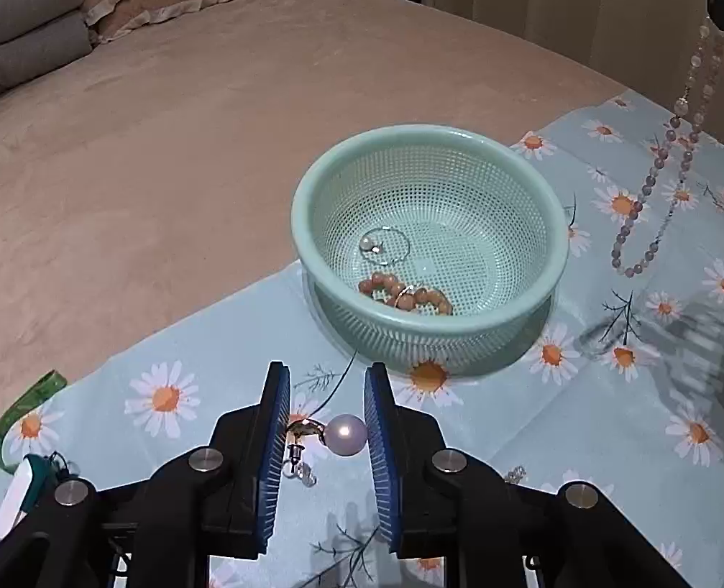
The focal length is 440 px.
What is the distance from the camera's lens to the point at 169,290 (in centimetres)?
36.1

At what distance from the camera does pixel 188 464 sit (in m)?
0.073

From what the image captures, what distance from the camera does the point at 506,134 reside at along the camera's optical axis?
0.508 m

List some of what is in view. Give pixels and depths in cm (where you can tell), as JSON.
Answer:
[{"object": "necklace", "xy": [660, 177]}, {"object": "pearl earring", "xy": [345, 433]}, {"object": "green bangle", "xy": [26, 405]}, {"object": "brown bead bracelet", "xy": [405, 297]}, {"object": "tan bed", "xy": [110, 159], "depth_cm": 50.4}, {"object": "green mesh basket", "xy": [512, 180]}]

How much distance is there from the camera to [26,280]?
374 mm

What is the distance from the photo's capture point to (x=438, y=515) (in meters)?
0.070

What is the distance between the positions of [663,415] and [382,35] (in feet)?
2.522

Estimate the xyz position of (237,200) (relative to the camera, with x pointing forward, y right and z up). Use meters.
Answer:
(0.437, -0.128, 0.096)

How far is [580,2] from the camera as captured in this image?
99.4cm

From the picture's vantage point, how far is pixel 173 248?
1.293ft

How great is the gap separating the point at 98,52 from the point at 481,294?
3.610ft

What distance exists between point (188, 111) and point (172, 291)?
0.356m

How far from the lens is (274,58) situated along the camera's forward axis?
2.249ft

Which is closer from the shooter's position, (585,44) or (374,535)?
(374,535)

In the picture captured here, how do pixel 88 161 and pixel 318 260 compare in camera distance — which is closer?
pixel 318 260

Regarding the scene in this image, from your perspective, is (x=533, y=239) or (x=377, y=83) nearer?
(x=533, y=239)

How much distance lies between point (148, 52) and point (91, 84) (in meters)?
0.155

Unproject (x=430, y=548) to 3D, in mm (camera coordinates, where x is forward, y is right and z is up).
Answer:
(67, 12, -44)
